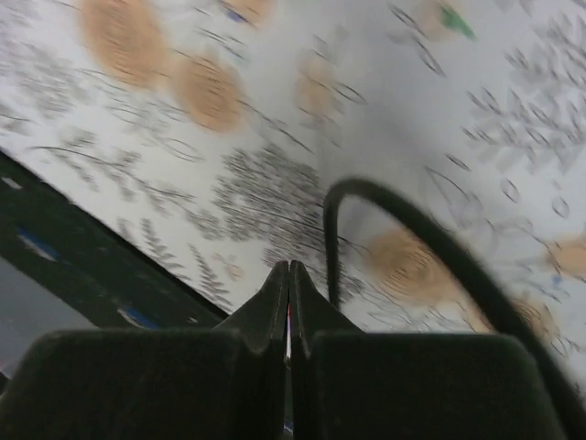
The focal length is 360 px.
(1) What distance separates point column 47, row 293 from the camera? [mm]
Solution: ~305 millimetres.
(2) What's the range from the camera to point column 521, row 44? [mm]
Solution: ~93 millimetres.
(3) Please estimate how far point column 16, row 414 lies from point column 121, row 249. [mm]
Solution: ~214 millimetres.
(4) Find how much deeper point column 387, row 137 is than point column 16, row 414 in this image. [mm]
Solution: ~90 millimetres.
(5) Which one is farther, camera-wise: point column 401, row 247 or point column 121, row 249?
Solution: Point column 121, row 249.
(6) Camera distance of point column 546, row 258? [mm]
Solution: ~123 millimetres.
